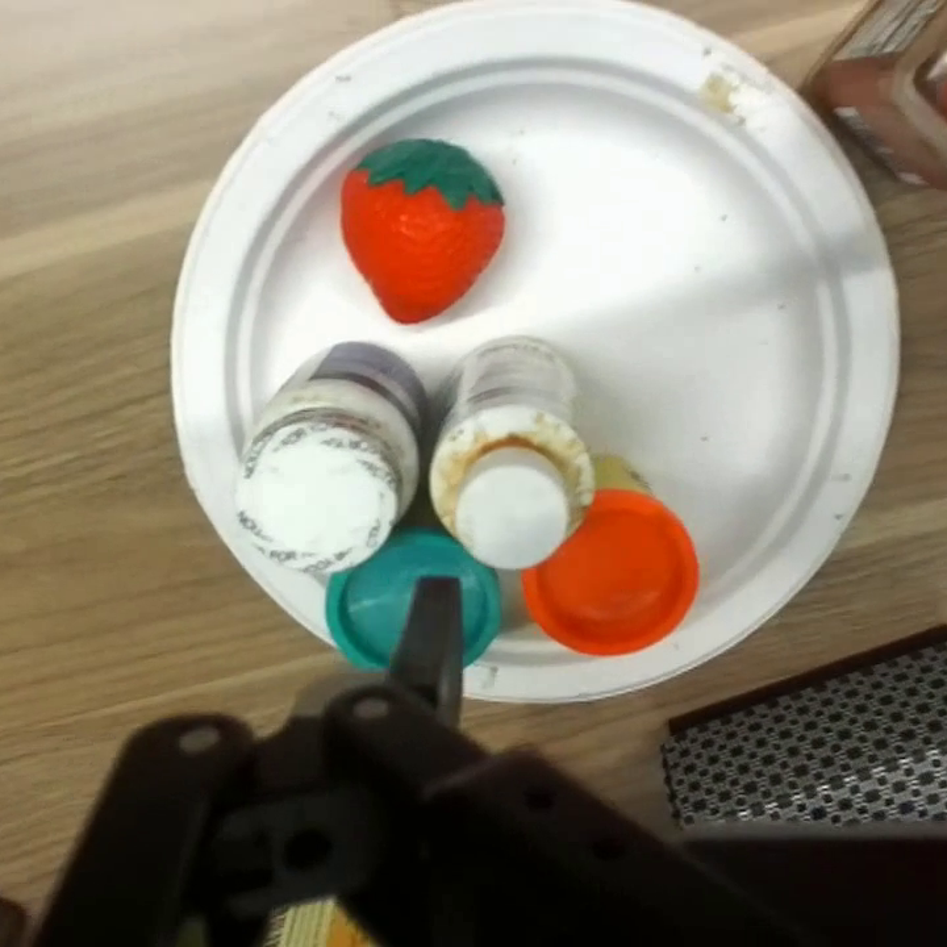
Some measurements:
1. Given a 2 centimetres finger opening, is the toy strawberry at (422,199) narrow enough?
no
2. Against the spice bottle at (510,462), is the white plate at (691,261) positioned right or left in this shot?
right
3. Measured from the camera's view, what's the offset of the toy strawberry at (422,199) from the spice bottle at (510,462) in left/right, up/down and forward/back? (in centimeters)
2 left; 7 up; 3 forward
